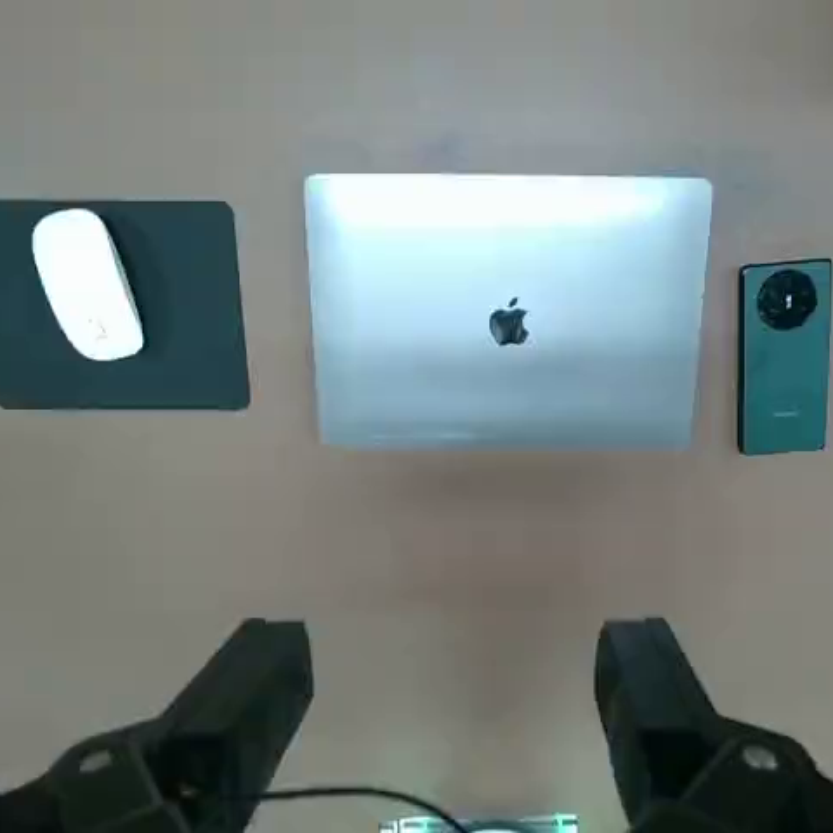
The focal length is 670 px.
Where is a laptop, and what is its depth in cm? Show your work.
Pixel: (512, 373)
Endpoints: (311, 311), (701, 311)
Apparent size = 701 - 311 = 390 px
Physical size: about 30.7 cm
Depth = focal length * physical size / apparent size = 670 * 30.7 / 390 = 52.7 cm
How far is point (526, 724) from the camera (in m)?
0.641
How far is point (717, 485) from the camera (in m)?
0.580
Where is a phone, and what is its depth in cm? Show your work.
Pixel: (788, 393)
Endpoints: (783, 452), (785, 263)
Apparent size = sqrt((785 - 783)^2 + (452 - 263)^2) = 189 px
Physical size: about 15.6 cm
Depth = focal length * physical size / apparent size = 670 * 15.6 / 189 = 55.3 cm
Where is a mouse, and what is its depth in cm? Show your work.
Pixel: (92, 288)
Endpoints: (61, 211), (110, 359)
Apparent size = sqrt((110 - 61)^2 + (359 - 211)^2) = 156 px
Physical size: about 11.3 cm
Depth = focal length * physical size / apparent size = 670 * 11.3 / 156 = 48.5 cm
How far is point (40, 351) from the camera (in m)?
0.535
